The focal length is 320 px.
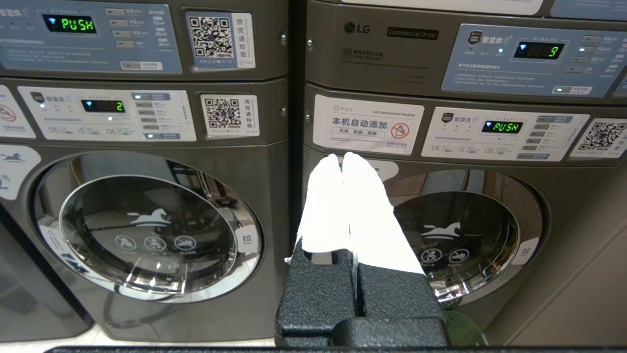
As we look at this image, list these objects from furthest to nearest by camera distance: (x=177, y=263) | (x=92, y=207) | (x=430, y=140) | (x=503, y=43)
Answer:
1. (x=177, y=263)
2. (x=92, y=207)
3. (x=430, y=140)
4. (x=503, y=43)

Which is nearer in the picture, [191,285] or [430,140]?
[430,140]

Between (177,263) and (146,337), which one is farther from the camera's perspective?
(146,337)

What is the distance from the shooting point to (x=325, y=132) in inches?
23.53

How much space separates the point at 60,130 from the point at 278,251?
1.783 feet

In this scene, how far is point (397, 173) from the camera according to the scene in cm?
64.1

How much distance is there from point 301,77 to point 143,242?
23.09 inches

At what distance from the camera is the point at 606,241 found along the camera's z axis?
81.0 centimetres

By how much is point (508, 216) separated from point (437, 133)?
337 mm

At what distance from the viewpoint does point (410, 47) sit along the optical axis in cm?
48.5

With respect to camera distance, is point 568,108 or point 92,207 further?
point 92,207

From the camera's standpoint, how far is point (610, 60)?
0.500m

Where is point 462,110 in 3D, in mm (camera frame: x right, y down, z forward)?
(255, -113, 545)

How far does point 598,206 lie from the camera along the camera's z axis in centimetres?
74.8

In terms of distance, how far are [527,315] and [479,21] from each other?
3.352 ft

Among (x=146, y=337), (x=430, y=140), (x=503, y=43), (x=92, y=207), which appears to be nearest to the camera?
(x=503, y=43)

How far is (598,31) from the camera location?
0.468 meters

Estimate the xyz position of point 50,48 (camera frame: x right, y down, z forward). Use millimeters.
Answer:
(-408, -198, 495)

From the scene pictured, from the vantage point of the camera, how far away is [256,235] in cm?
80.4

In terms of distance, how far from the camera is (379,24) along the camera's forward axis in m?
0.469

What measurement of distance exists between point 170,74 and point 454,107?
482mm

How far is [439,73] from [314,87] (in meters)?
0.205

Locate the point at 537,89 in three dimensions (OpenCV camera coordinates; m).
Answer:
(0.369, -0.143, 0.522)
